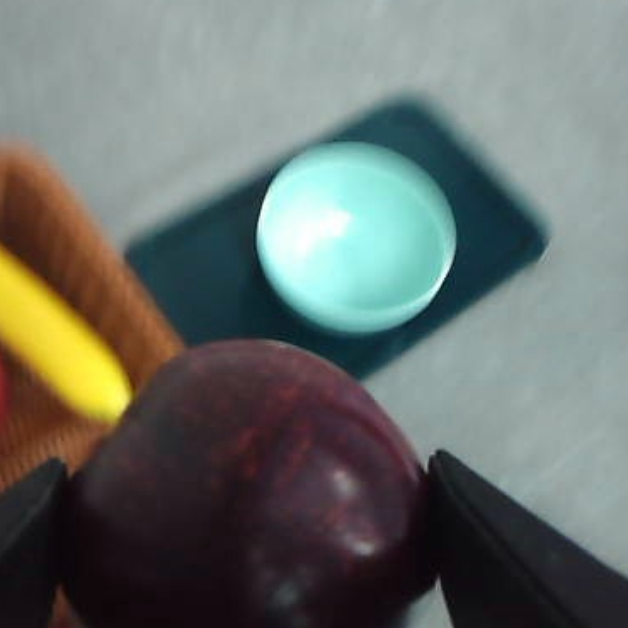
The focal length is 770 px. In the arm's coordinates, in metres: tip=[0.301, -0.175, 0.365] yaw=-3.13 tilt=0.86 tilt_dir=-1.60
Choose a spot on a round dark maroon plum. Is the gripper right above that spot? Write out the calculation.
Round dark maroon plum: at (251, 553)
Spot straight below the gripper: (257, 478)
Offset right in the picture ≈ -0.001 m
Offset up in the picture ≈ -0.014 m
Picture right, in the arm's axes = (cos(yaw), sin(yaw)) = (cos(-3.13), sin(-3.13)) = (-1.000, -0.012)
Picture up, in the arm's axes = (-sin(yaw), cos(yaw)) = (0.012, -1.000)
Move = offset right * picture right + offset up * picture up = -0.001 * (-1.000, -0.012) + (-0.014) * (0.012, -1.000) = (0.001, 0.014) m
New position = tip + move = (0.301, -0.175) + (0.001, 0.014) = (0.302, -0.161) m
Length of the move = sqrt(0.001^2 + 0.014^2) = 0.014 m
Lined up (within 0.02 m)? 0.014 < 0.02, so yes
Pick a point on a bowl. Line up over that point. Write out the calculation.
Bowl: at (358, 235)
Spot straight below the gripper: (257, 478)
Offset right in the picture ≈ 0.087 m
Offset up in the picture ≈ 0.254 m
Picture right, in the arm's axes = (cos(yaw), sin(yaw)) = (cos(-3.13), sin(-3.13)) = (-1.000, -0.012)
Picture up, in the arm's axes = (-sin(yaw), cos(yaw)) = (0.012, -1.000)
Move = offset right * picture right + offset up * picture up = 0.087 * (-1.000, -0.012) + 0.254 * (0.012, -1.000) = (-0.084, -0.255) m
New position = tip + move = (0.301, -0.175) + (-0.084, -0.255) = (0.217, -0.430) m
Length of the move = sqrt((-0.084)^2 + (-0.255)^2) = 0.268 m
Lined up already (within 0.02 m)? 0.268 >= 0.02, so no
